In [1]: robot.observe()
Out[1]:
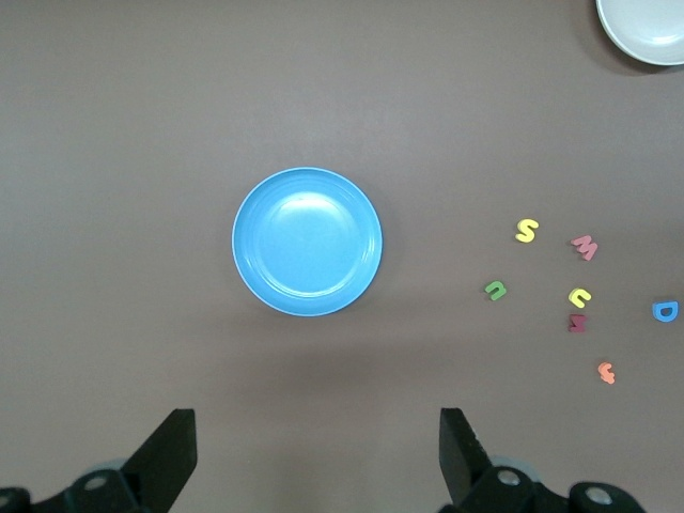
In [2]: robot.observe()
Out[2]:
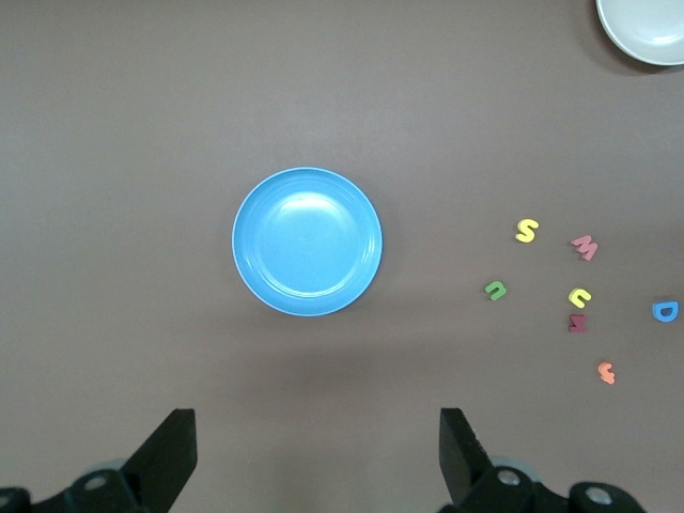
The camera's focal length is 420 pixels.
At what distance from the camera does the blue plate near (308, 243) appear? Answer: 22.2 inches
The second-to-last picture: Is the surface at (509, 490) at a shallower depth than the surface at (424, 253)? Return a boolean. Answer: true
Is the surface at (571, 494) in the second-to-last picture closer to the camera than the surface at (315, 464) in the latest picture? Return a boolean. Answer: true
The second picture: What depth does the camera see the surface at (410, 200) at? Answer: 22.2 inches
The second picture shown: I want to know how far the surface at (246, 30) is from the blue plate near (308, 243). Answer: 11.3 inches
